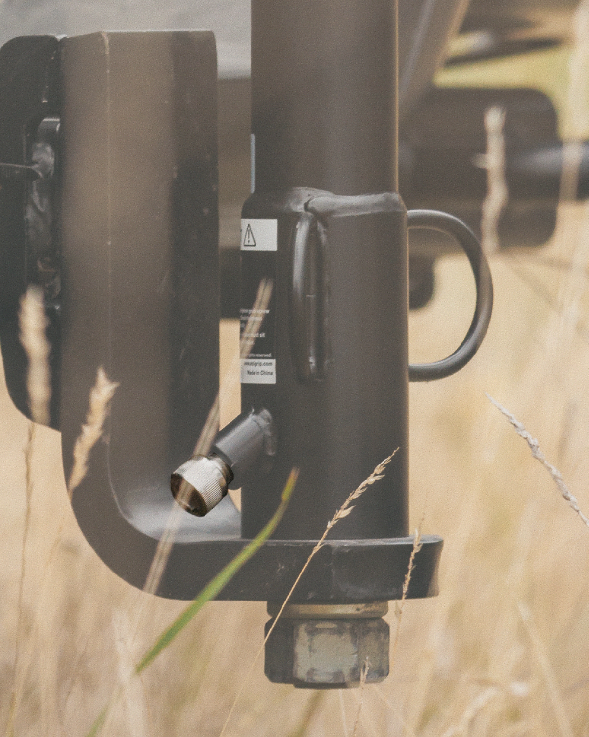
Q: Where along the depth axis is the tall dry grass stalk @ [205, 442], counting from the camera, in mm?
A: 653
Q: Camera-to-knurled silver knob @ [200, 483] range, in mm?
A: 585
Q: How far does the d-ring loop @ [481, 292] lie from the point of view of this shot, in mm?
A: 651
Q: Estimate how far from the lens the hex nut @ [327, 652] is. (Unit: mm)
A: 605
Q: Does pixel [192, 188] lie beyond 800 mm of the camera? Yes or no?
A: no
